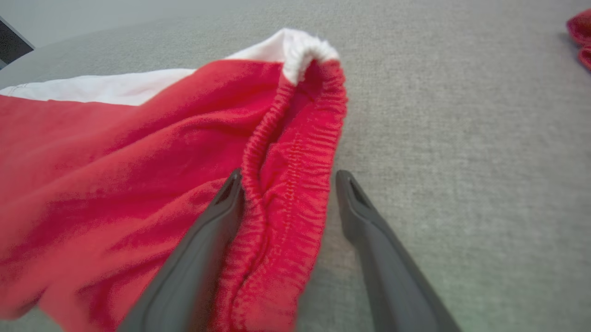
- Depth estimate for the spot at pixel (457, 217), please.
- 7.9cm.
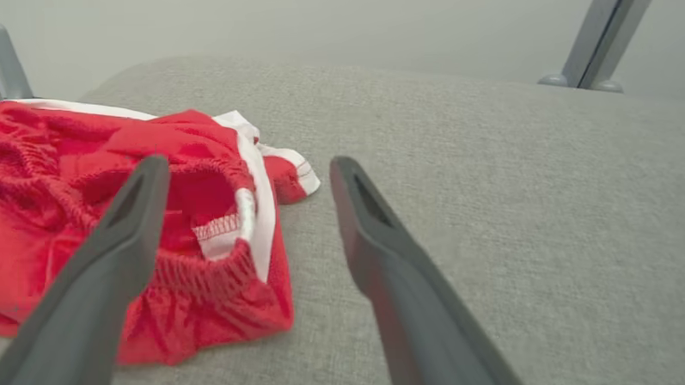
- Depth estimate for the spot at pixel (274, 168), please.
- 21.9cm.
